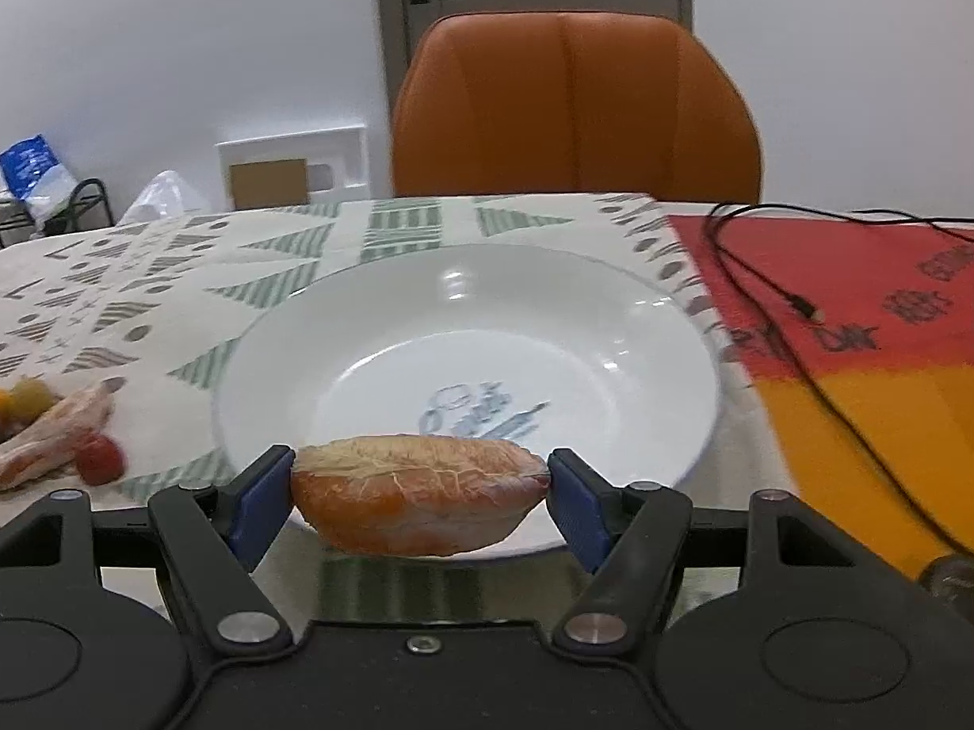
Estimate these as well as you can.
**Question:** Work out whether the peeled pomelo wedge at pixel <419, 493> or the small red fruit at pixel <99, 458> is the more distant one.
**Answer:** the small red fruit

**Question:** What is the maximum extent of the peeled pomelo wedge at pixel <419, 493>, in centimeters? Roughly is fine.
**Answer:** 6 cm

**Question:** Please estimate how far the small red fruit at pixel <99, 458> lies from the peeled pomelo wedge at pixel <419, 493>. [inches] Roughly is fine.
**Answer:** 7 in

